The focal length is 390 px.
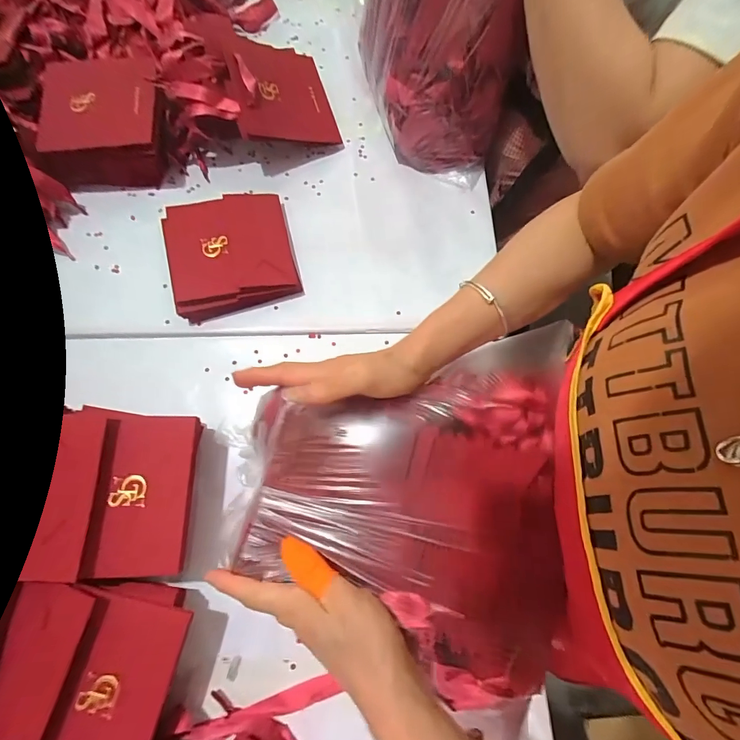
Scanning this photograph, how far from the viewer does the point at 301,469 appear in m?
0.283

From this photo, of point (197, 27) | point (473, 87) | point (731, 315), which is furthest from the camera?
point (197, 27)

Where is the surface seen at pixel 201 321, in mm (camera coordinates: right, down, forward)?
(-201, -58, 467)

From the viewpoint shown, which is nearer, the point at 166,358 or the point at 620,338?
the point at 620,338

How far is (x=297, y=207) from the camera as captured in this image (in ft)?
1.720

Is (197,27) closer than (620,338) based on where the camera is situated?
No

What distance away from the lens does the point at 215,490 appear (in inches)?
16.54

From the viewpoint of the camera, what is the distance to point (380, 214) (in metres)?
0.533

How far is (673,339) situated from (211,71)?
0.572 metres

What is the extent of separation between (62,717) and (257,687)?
0.493 ft

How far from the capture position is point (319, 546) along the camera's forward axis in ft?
0.870

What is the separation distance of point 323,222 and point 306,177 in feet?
0.249

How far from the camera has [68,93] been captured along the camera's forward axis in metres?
0.490

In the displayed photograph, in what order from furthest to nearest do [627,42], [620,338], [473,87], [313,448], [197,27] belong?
1. [197,27]
2. [473,87]
3. [627,42]
4. [313,448]
5. [620,338]

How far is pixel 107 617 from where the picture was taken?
0.326m

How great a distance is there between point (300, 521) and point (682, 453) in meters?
0.221

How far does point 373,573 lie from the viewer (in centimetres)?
26.0

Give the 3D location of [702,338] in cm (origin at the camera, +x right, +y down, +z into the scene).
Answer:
(12.2, -1.2, 14.4)

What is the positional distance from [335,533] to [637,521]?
0.598 ft

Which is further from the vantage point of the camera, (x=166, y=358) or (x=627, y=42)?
(x=166, y=358)

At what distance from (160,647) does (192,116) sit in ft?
1.846

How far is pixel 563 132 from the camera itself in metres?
0.355

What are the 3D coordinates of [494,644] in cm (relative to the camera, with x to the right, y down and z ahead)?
(8.1, 17.8, 25.3)
